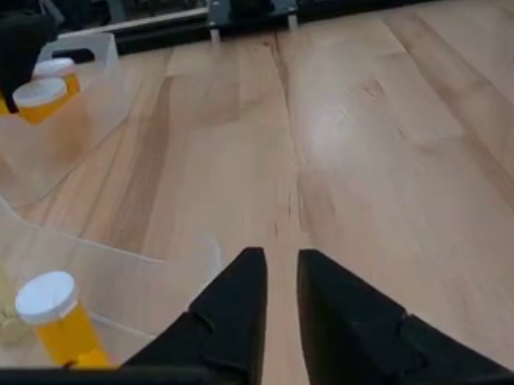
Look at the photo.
i wonder if the white cap near <47, 295> is wider than 3 inches
Return a boolean. Answer: False
What depth would a depth sensor at the camera report for the white cap near <47, 295>? Answer: 8.7 inches.
